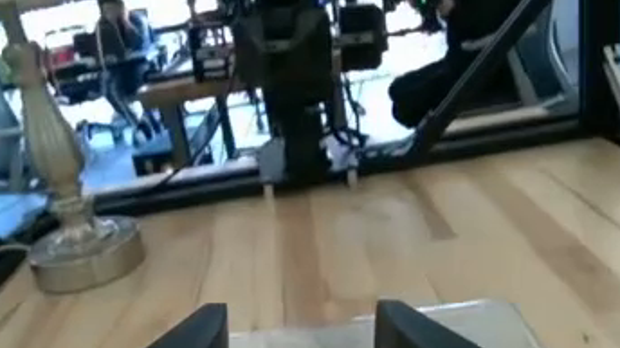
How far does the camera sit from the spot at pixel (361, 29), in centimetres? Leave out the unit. 59.0
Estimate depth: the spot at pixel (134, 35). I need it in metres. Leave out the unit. 3.455
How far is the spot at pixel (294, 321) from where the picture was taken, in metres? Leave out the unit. 0.451
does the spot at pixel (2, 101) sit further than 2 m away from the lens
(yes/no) yes
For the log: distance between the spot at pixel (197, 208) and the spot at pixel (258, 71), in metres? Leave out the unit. 0.242
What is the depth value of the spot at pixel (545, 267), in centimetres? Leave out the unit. 47.3
